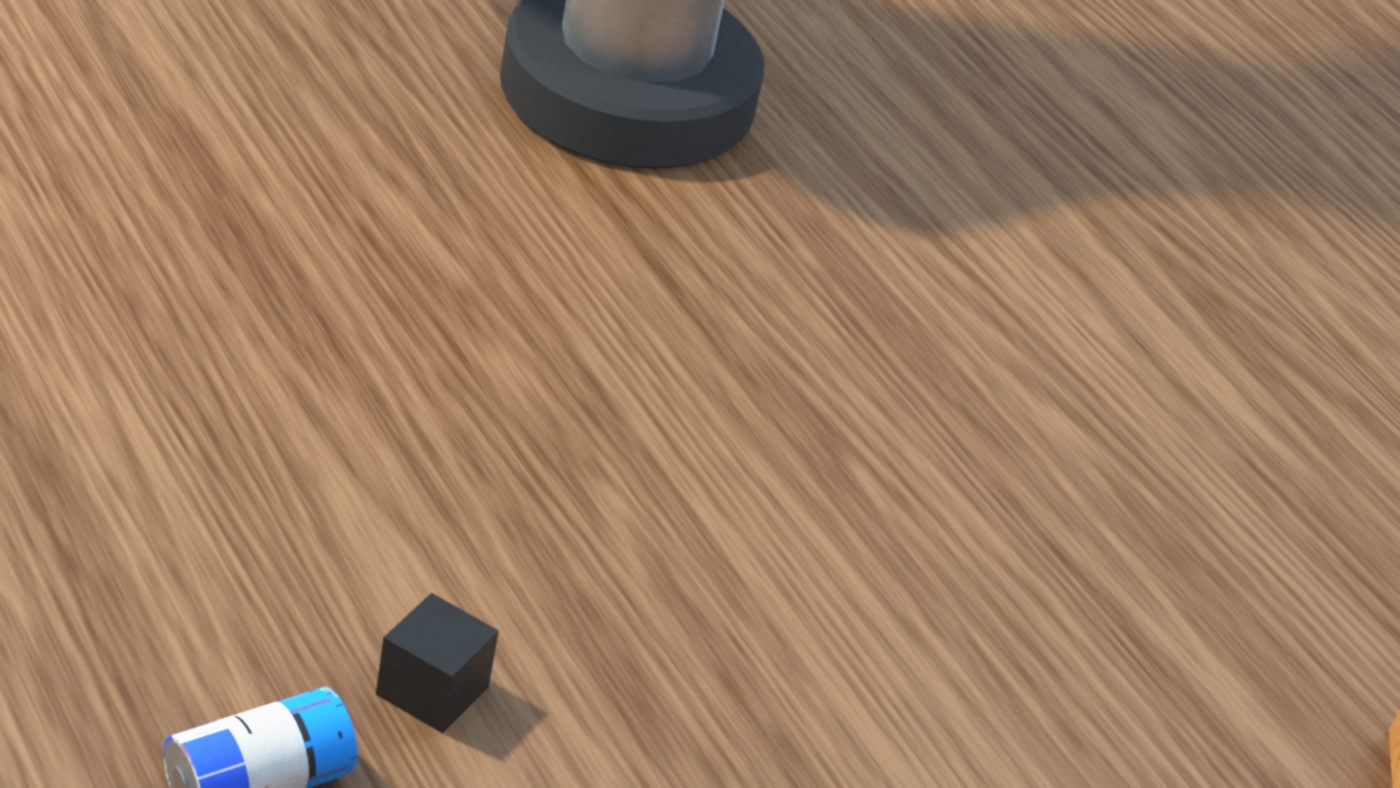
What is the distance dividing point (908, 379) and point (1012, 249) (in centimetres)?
12.9

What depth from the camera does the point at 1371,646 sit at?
1123 mm

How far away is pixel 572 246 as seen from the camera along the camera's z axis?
4.075 ft

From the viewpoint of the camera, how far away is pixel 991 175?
53.20 inches

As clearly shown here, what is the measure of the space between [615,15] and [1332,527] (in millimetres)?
416

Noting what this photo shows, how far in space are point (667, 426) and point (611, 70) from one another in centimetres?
22.5

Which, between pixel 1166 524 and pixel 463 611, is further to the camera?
pixel 1166 524

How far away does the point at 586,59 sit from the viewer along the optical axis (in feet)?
4.264

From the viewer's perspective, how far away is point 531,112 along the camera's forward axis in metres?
1.301

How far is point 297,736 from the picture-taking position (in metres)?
0.938

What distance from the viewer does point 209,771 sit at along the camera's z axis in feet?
3.019

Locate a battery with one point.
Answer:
(267,746)

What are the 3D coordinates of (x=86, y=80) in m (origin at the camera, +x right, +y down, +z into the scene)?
(-0.297, -0.152, 1.277)

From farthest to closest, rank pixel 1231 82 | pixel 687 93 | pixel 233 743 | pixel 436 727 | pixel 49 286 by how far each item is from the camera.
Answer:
1. pixel 1231 82
2. pixel 687 93
3. pixel 49 286
4. pixel 436 727
5. pixel 233 743

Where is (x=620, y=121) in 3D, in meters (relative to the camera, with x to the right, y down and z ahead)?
(-0.039, -0.132, 1.279)

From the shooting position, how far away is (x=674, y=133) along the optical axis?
1287 millimetres

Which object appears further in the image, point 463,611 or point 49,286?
point 49,286

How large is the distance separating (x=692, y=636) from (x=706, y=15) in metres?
0.366
